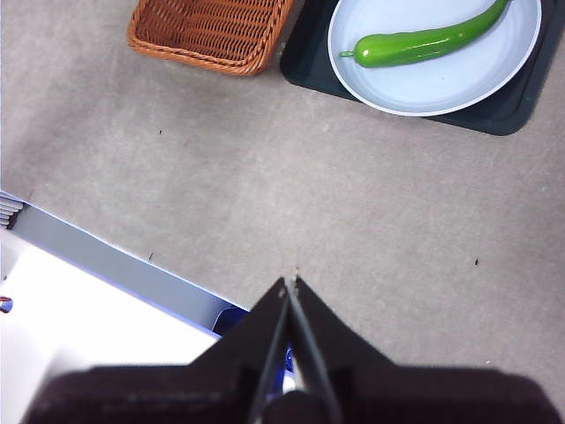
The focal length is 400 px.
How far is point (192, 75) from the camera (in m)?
0.514
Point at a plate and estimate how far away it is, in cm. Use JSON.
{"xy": [459, 83], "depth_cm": 40.0}
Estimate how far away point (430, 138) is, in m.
0.400
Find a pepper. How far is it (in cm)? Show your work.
Pixel: (424, 43)
Opposite edges: (355, 59), (496, 21)
Span in pixels = √((496 - 355)² + (59 - 21)²) = 146 px
True span ≈ 14.0 cm
Depth = focal length × true span / span in pixels = 400 × 14.0 / 146 = 38.4 cm
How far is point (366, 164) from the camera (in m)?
0.413
